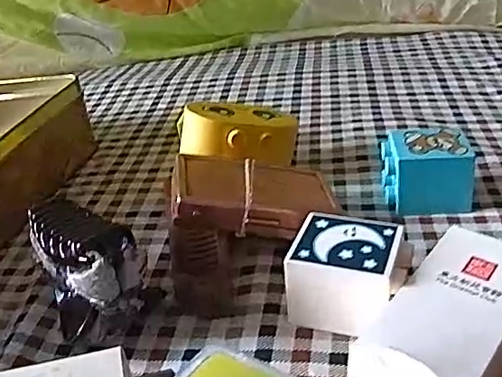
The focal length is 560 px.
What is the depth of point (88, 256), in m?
0.189
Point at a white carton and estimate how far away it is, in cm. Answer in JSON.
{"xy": [454, 323], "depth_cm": 15.8}
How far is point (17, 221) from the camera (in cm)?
30.1
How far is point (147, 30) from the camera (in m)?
0.492
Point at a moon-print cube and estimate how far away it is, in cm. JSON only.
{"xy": [342, 269], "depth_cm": 18.3}
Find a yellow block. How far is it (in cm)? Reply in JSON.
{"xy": [238, 133], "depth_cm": 26.8}
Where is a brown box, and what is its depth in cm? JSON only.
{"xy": [247, 204], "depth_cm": 23.1}
